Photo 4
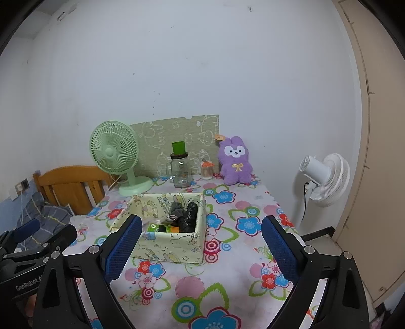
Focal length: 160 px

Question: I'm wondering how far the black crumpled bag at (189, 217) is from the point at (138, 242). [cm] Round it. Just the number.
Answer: 13

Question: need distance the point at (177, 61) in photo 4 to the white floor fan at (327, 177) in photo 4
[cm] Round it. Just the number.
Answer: 91

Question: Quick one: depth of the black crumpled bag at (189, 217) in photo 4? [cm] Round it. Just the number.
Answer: 36

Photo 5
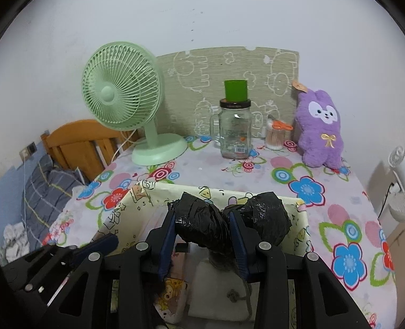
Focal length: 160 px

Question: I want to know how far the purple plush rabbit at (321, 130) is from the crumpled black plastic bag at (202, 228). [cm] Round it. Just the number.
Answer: 38

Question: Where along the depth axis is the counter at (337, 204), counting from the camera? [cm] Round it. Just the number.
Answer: 23

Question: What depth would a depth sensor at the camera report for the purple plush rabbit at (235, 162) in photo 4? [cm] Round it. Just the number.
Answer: 64

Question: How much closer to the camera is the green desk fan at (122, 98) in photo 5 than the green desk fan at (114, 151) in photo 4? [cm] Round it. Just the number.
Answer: 22

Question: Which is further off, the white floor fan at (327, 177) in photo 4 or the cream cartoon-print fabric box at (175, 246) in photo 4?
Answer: white floor fan

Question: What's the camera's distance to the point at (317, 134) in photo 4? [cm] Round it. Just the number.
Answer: 71

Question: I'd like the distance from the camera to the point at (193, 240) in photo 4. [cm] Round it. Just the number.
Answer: 27

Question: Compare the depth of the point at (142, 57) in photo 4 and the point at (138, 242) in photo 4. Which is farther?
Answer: point at (142, 57) in photo 4

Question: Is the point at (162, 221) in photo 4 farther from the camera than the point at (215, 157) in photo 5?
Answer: no

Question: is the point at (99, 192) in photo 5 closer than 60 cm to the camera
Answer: yes

